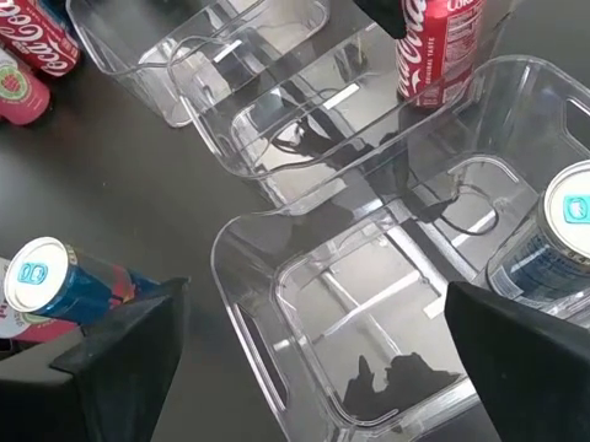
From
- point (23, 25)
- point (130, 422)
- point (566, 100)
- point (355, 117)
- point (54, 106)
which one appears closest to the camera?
point (130, 422)

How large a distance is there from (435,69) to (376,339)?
22.2 centimetres

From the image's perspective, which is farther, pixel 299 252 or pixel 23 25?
pixel 23 25

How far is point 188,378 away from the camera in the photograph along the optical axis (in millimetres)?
347

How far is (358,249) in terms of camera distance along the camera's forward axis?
0.35 meters

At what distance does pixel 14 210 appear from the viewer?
18.75 inches

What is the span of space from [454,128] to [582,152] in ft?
0.28

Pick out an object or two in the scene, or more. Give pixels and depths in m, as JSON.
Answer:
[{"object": "bin", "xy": [379, 313], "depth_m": 0.328}, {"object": "blue can", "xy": [588, 227], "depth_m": 0.188}]

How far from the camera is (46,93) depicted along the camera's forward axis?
0.52 meters

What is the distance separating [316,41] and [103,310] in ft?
1.15

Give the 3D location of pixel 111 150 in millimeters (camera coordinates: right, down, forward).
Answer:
(-220, -84, 470)

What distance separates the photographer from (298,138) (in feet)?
1.34

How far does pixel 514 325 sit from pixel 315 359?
0.26 metres

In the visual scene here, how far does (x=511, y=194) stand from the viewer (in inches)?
13.21

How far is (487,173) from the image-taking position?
34.7cm

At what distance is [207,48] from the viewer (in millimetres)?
490

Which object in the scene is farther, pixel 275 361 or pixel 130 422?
pixel 275 361

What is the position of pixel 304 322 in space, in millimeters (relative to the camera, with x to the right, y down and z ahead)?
(8, 86, 340)
